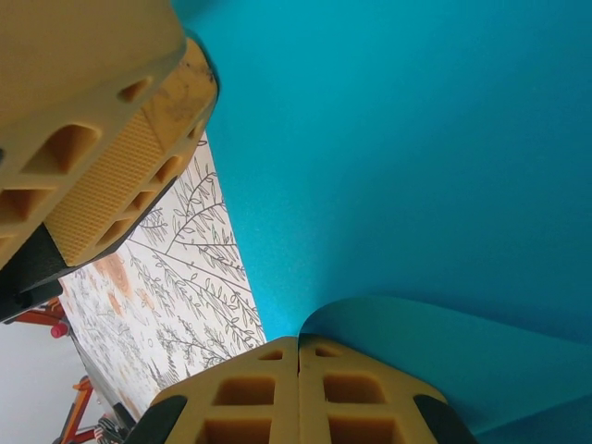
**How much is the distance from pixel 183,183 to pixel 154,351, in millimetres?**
Roughly 162 millimetres in a straight line.

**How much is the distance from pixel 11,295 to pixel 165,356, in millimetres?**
Roughly 143 millimetres in a straight line.

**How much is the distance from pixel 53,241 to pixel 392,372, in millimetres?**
Roughly 88 millimetres in a straight line.

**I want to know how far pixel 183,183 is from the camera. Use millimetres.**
121 millimetres or so.

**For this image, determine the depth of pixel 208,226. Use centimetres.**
About 12.0 centimetres.

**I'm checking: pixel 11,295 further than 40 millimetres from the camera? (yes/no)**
yes

